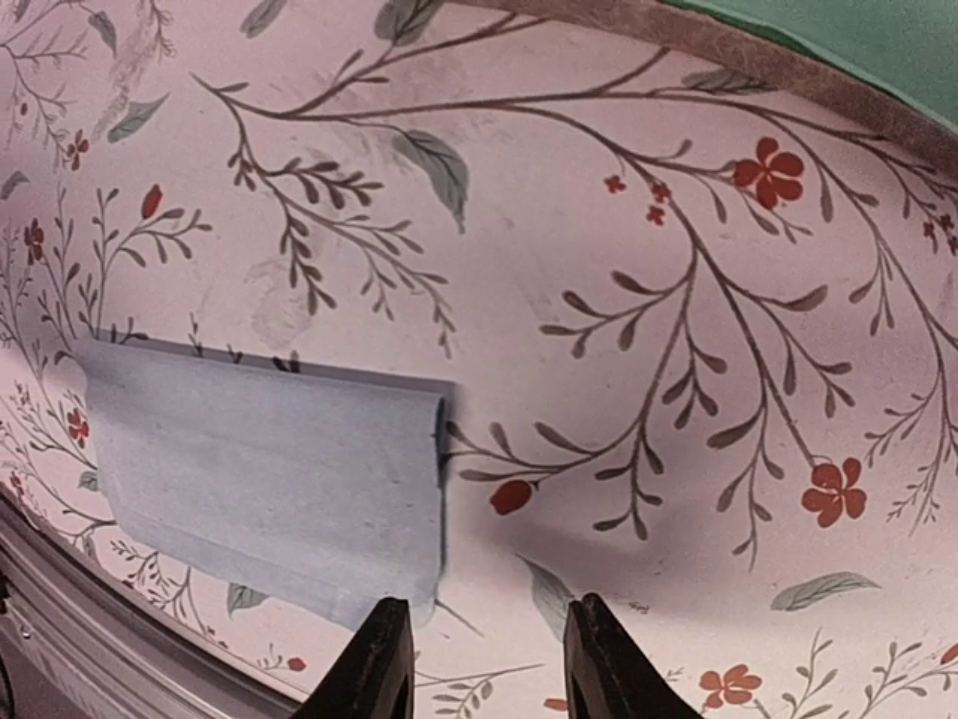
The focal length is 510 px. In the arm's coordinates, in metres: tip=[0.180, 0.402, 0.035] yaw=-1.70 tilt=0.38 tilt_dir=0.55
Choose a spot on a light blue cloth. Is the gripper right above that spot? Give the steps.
Light blue cloth: pixel (291, 486)
Going straight down, the gripper lands at: (513, 557)
Error right in the image ≈ -0.060 m
Error up in the image ≈ 0.013 m
Image right, in the arm's axes = (cos(yaw), sin(yaw)) = (cos(-1.70), sin(-1.70)) = (-0.129, -0.992)
Image up, in the arm's axes = (-sin(yaw), cos(yaw)) = (0.992, -0.129)
Move = error right × image right + error up × image up = -0.060 × (-0.129, -0.992) + 0.013 × (0.992, -0.129) = (0.021, 0.058) m
New position = tip + move = (0.180, 0.402) + (0.021, 0.058) = (0.201, 0.460) m
Length of the move = √(0.021² + 0.058²) = 0.062 m
Lined up (within 0.02 m)? 0.062 ≥ 0.02, so no
